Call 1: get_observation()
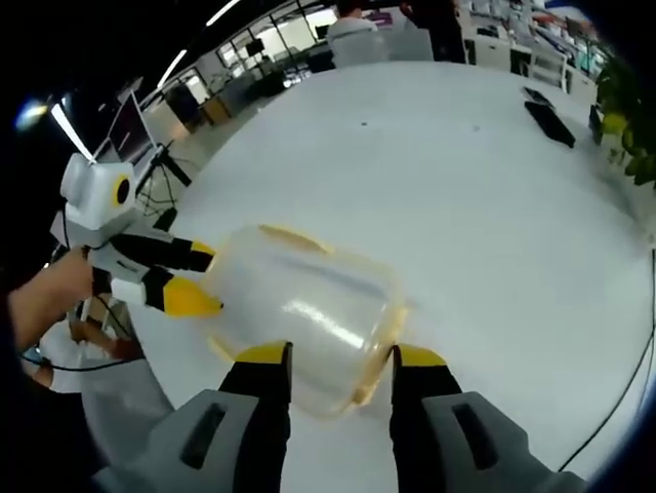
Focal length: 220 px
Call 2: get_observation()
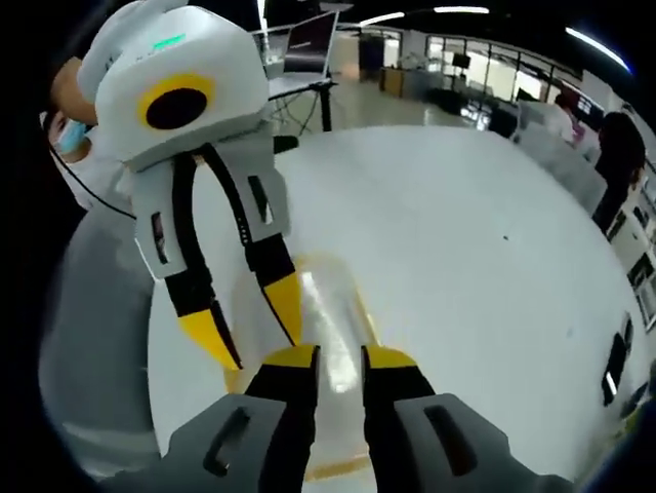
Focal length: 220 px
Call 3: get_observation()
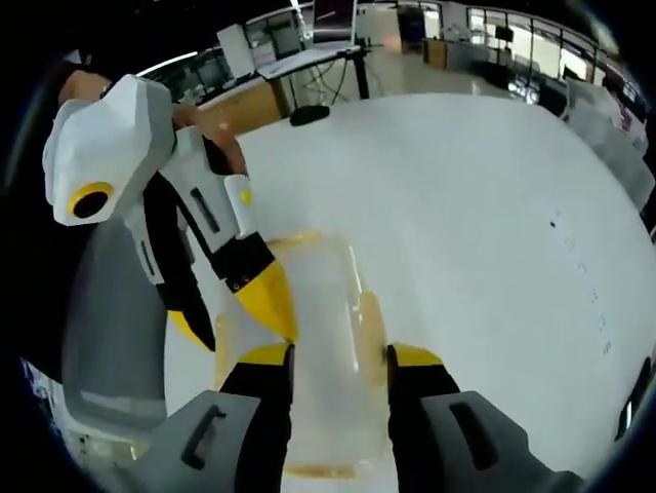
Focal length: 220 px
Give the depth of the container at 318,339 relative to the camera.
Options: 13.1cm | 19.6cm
19.6cm
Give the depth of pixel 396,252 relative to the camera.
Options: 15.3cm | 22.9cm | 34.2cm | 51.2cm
22.9cm
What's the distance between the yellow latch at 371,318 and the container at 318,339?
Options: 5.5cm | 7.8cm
5.5cm
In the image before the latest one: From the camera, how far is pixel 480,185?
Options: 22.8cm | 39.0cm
39.0cm
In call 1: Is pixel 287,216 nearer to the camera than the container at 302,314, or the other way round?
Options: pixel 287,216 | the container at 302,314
the container at 302,314
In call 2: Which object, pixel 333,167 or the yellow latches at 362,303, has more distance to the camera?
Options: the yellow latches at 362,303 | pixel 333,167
pixel 333,167
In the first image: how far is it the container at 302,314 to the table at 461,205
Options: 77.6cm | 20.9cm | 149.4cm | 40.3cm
20.9cm
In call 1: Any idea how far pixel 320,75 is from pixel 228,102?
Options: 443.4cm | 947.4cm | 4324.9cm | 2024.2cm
443.4cm
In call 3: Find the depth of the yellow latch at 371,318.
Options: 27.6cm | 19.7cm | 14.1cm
19.7cm
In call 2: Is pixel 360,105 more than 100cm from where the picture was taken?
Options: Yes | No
Yes
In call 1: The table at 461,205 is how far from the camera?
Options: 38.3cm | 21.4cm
21.4cm
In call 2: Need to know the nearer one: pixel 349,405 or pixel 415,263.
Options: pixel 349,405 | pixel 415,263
pixel 349,405
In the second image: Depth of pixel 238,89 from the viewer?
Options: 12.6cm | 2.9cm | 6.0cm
6.0cm
